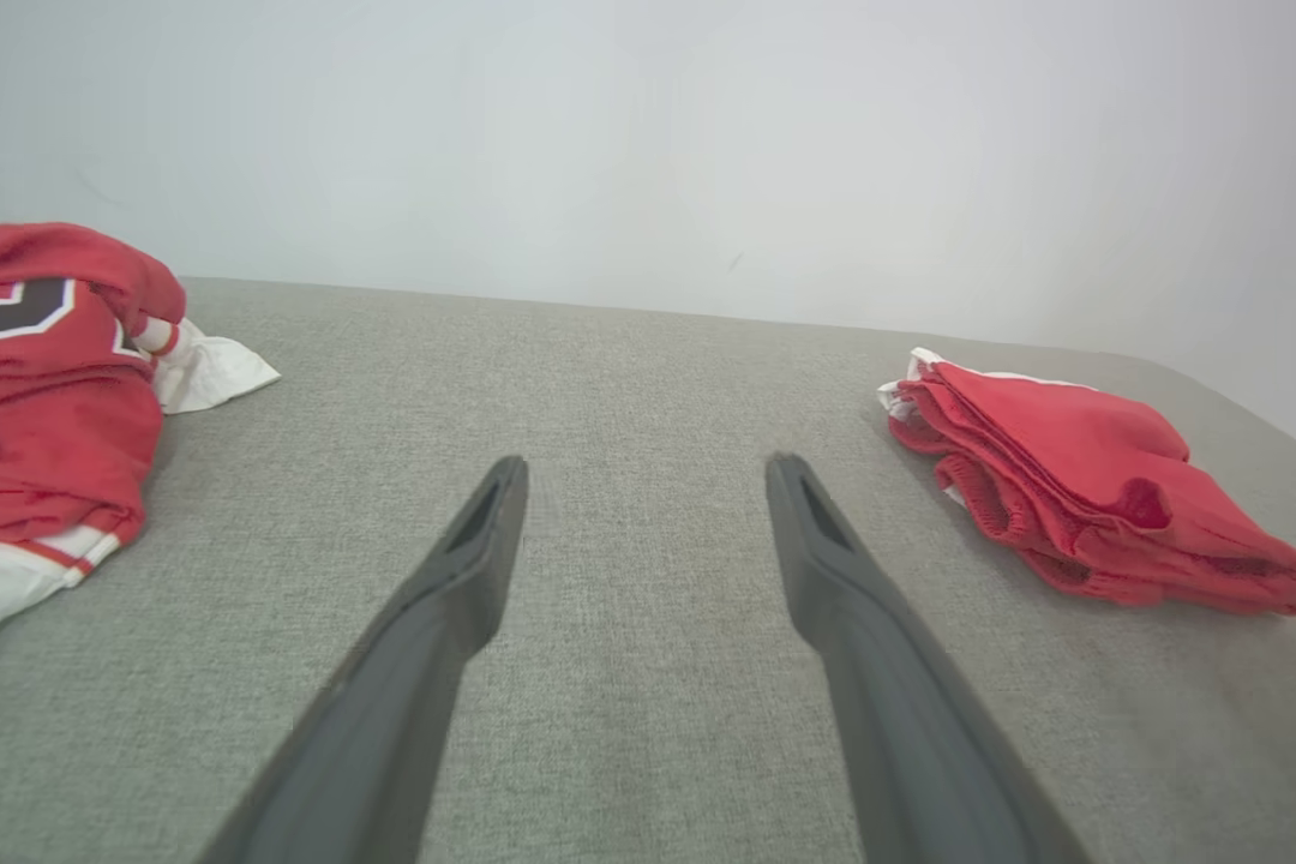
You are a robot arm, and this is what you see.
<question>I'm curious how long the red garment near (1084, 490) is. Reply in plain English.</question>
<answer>Best guess, 7.2 inches.</answer>
